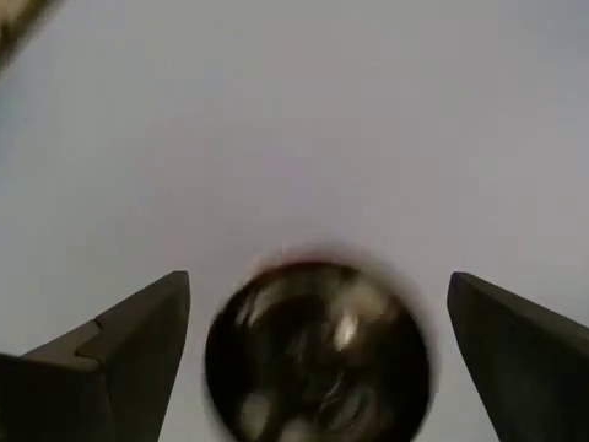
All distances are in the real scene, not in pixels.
The straight-line distance between point column 502, row 204 and point column 189, row 106 is 21.4 cm.
The camera sees point column 502, row 204 at a depth of 26.3 cm.
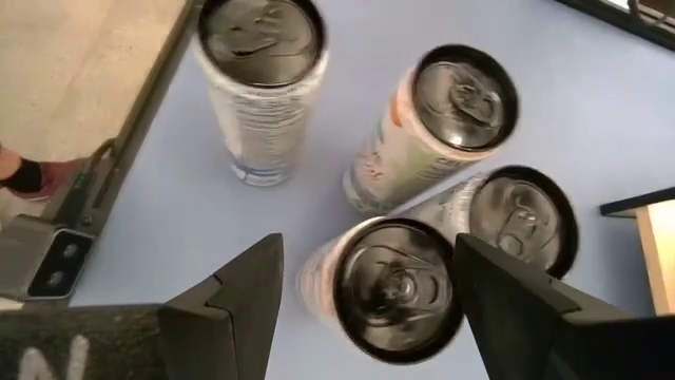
The straight-line distance between point column 399, row 165 and point column 153, row 105 is 21.4 cm.
The camera sees point column 477, row 24 at a depth of 37.6 cm.
